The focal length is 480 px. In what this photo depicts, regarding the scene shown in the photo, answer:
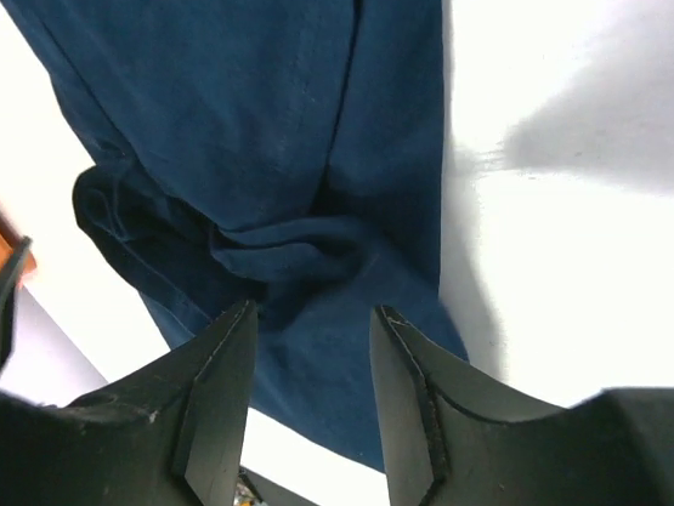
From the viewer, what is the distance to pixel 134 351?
1.928 ft

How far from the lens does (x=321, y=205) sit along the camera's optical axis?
0.21 metres

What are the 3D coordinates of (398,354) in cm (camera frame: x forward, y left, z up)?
(10.2, -1.3, -2.2)

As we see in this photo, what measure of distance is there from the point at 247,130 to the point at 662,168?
0.14 m

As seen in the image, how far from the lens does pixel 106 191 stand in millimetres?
254

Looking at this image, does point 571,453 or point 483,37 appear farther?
point 483,37

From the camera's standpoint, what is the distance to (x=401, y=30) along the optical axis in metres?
0.14

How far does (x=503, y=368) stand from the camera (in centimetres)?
21.6

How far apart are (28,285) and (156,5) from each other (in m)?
0.70

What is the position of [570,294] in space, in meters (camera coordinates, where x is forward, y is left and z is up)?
(0.173, -0.084, -0.015)

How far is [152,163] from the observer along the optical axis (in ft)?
0.73

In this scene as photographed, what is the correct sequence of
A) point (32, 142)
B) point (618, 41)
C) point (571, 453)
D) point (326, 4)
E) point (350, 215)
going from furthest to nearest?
point (32, 142), point (350, 215), point (326, 4), point (618, 41), point (571, 453)

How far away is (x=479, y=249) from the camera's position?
18.4cm

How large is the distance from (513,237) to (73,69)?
21.7 centimetres

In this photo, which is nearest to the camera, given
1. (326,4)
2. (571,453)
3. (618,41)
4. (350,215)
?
(571,453)

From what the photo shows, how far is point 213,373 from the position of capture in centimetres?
9.1

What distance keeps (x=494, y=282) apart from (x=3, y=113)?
38.9 centimetres

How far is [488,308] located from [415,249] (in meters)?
0.04

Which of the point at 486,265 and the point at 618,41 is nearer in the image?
the point at 618,41

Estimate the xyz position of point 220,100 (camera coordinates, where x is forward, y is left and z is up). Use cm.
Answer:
(18.8, 4.6, 6.1)

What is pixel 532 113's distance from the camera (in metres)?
0.14

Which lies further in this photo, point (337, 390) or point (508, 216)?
point (337, 390)
